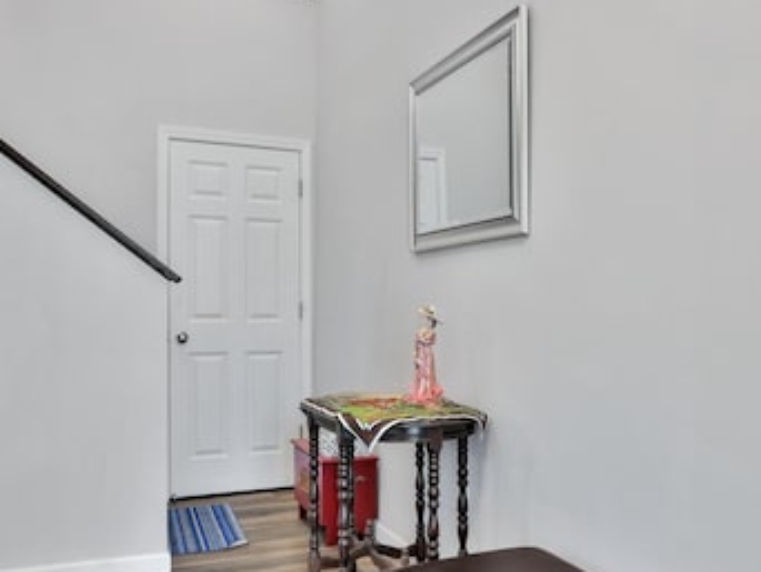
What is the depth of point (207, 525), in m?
3.385
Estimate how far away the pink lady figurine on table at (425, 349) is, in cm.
247.5
